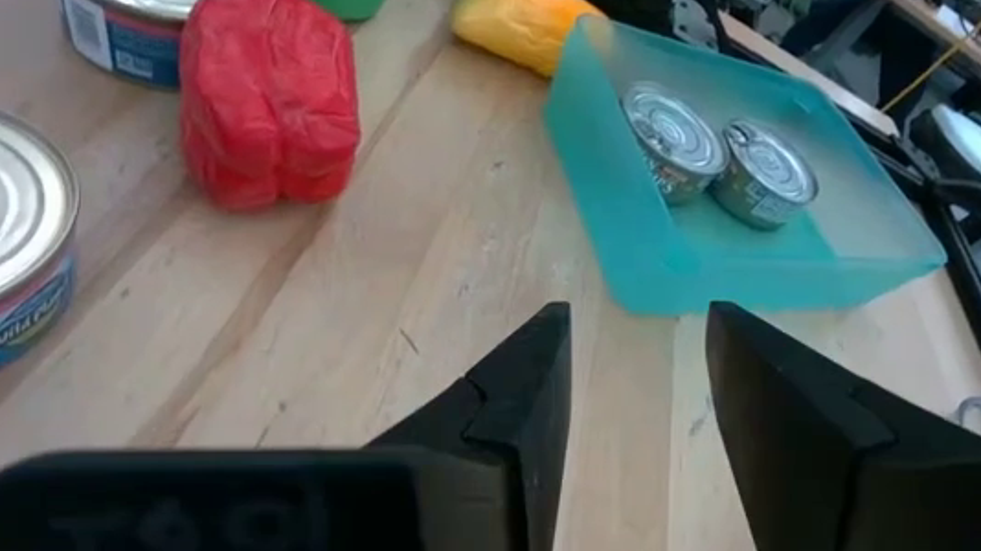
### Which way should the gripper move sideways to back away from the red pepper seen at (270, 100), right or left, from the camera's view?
right

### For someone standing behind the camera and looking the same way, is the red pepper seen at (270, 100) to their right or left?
left

